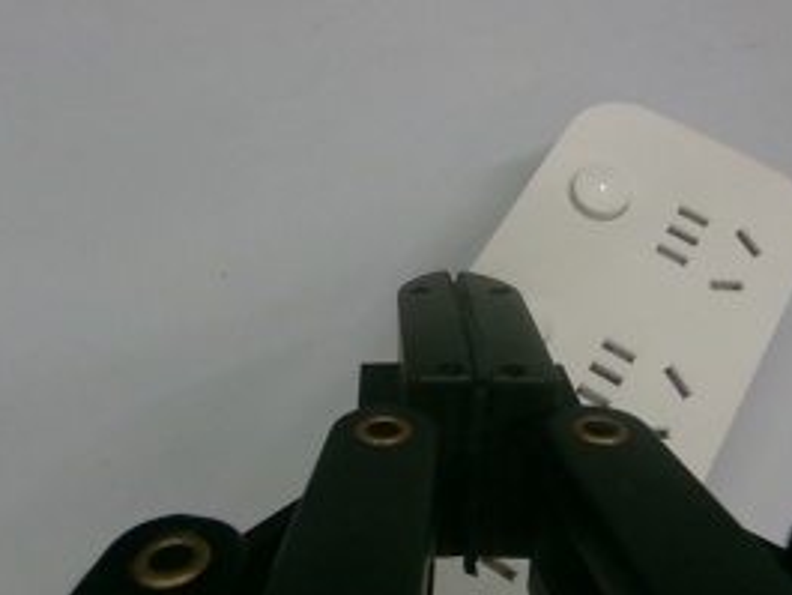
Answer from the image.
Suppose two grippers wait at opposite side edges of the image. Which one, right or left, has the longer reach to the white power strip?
left

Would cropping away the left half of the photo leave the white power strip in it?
yes

